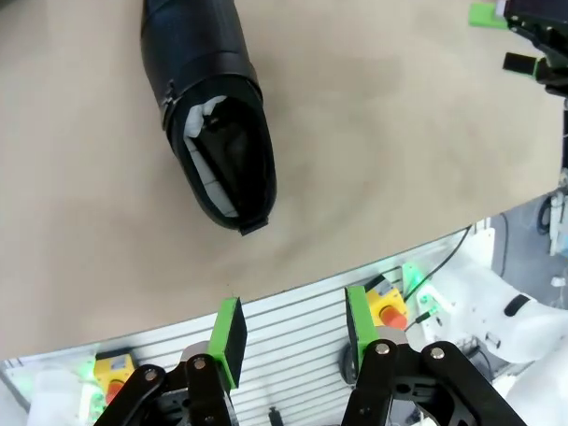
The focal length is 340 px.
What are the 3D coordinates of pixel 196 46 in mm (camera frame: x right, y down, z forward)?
(-66, -125, 228)

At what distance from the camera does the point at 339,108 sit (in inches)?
13.51

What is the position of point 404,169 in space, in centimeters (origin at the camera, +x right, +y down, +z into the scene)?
(14.5, -5.2, 38.6)

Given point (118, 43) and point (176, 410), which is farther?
point (118, 43)

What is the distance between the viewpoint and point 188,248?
1.153 ft

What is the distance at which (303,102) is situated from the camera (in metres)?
0.332

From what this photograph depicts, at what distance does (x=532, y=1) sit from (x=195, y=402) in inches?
11.91

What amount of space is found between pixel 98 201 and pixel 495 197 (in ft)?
1.723

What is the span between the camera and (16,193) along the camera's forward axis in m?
0.282

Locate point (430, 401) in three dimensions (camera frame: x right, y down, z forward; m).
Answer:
(0.047, 0.060, 0.090)

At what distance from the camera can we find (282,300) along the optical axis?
0.564m

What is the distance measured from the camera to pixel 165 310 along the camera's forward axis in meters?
0.369

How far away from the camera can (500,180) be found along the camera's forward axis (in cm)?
43.4

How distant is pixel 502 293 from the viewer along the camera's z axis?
0.484 m

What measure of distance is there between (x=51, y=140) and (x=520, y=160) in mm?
622

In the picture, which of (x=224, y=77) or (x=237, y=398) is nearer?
(x=224, y=77)

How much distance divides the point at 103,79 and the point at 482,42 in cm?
45.5

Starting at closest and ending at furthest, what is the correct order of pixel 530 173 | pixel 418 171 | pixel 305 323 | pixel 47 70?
1. pixel 47 70
2. pixel 418 171
3. pixel 530 173
4. pixel 305 323

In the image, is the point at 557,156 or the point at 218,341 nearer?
the point at 218,341

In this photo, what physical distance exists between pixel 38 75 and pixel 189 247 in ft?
0.803

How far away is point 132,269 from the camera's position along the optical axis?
1.125ft

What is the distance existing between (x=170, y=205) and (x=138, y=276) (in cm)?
9.1

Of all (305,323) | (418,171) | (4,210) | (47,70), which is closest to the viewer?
(47,70)
